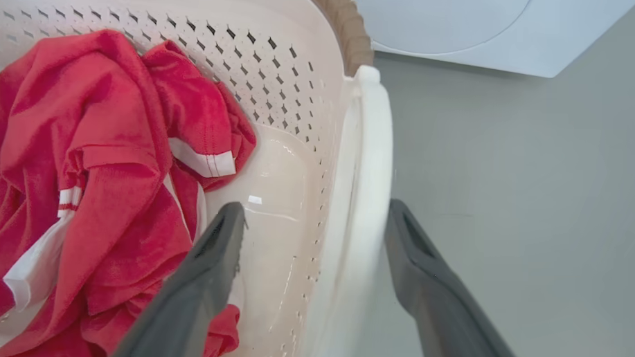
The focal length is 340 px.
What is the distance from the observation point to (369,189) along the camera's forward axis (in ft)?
0.311

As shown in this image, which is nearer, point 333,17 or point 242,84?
point 333,17

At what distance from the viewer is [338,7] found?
128 mm

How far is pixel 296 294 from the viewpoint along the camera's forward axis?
208 mm

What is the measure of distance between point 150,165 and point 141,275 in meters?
0.061

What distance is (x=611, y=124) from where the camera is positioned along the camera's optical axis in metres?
0.254

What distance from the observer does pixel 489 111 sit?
0.270 meters

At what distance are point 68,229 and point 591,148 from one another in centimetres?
35.0

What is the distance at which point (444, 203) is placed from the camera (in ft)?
0.838

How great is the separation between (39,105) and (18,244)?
0.280 feet

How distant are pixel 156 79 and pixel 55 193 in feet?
0.313

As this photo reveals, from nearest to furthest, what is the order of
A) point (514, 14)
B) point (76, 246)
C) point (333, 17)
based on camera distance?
point (333, 17), point (76, 246), point (514, 14)

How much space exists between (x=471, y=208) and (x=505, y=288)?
2.30 inches

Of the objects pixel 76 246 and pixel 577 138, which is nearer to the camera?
pixel 76 246

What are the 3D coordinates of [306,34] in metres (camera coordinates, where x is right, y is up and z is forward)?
(-0.005, 0.067, 0.158)

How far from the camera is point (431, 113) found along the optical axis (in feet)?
0.905

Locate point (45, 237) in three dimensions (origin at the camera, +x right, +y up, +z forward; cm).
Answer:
(-15.8, -3.4, 19.0)

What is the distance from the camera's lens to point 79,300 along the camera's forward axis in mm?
183

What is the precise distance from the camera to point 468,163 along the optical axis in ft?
0.857

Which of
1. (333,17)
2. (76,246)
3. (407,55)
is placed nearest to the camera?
(333,17)

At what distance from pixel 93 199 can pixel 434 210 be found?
0.222 metres

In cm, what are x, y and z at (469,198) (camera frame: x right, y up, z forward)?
(11.3, -1.5, 25.4)

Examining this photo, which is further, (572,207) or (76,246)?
(572,207)
